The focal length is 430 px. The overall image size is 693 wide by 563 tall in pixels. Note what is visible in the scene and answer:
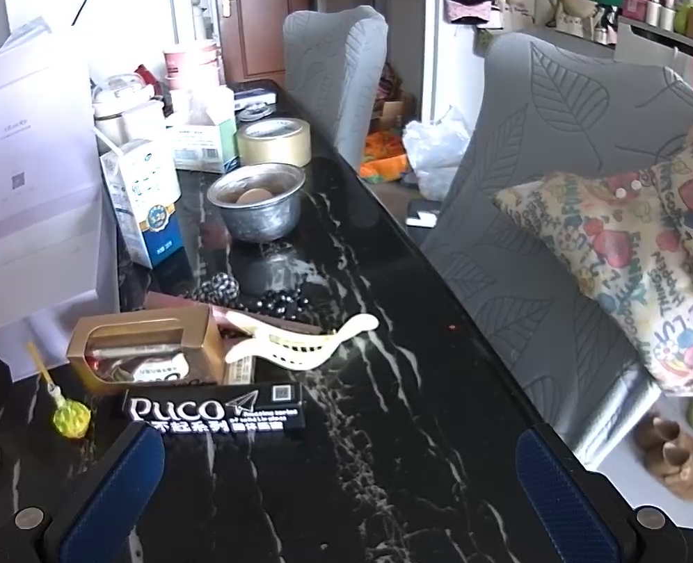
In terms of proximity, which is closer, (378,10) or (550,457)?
(550,457)

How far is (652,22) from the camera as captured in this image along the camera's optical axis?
1033 millimetres

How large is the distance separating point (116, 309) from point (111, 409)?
0.102 meters

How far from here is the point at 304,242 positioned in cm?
42.7

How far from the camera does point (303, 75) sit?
87.2 cm

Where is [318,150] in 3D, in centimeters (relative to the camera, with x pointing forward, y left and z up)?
(62.5, 4.2, 19.8)

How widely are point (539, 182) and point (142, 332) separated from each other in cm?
38.4

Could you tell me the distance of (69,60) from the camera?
1.481 feet

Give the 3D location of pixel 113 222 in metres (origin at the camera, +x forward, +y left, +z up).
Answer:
(0.453, 0.275, 0.073)

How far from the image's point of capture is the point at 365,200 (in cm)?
49.5

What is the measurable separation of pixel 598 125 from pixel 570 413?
1.037 feet

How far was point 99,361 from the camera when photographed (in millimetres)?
239

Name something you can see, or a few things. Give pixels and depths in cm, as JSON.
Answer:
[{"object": "hair clip", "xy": [300, 343], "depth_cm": 29.1}]

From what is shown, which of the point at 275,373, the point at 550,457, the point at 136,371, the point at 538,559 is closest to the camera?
the point at 550,457

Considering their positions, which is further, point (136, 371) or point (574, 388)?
point (574, 388)

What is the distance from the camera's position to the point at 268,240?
1.378 ft

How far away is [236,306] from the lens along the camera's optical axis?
0.331m

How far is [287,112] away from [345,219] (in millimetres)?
462
